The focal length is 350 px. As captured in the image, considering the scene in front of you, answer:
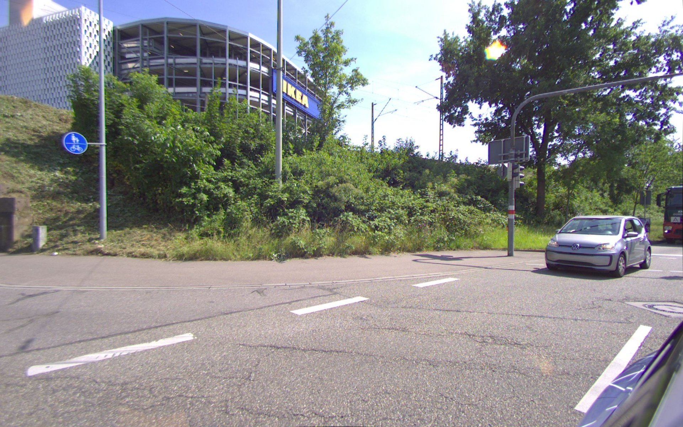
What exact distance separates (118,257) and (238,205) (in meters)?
3.66

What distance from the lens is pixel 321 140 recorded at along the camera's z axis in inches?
778

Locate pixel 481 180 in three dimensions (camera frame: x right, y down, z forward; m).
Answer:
(9.68, -1.89, 23.66)

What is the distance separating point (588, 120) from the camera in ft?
67.8

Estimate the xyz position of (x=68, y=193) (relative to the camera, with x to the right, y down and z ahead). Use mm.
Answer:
(-9524, -534, 12544)

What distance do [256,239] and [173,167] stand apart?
464 centimetres

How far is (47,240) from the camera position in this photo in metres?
10.9

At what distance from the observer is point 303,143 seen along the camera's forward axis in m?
18.8

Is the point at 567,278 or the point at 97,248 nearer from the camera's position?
the point at 567,278

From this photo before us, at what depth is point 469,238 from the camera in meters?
15.0

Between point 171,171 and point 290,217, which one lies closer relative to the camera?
point 290,217

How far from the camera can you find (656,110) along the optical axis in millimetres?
24162

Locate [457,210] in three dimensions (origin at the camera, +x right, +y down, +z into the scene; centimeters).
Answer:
(543, 4, 1587)

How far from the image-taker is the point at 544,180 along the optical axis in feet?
92.7

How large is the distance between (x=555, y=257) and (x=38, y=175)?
663 inches

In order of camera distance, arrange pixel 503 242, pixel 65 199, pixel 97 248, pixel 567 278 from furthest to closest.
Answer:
pixel 503 242
pixel 65 199
pixel 97 248
pixel 567 278

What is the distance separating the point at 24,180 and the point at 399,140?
797 inches

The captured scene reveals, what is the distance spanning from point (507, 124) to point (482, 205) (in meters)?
13.5

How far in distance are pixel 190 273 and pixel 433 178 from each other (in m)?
13.2

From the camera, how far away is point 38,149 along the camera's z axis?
14011 mm

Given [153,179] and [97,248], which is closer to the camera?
[97,248]

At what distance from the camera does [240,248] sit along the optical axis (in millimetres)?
10340

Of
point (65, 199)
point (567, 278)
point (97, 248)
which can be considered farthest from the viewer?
point (65, 199)
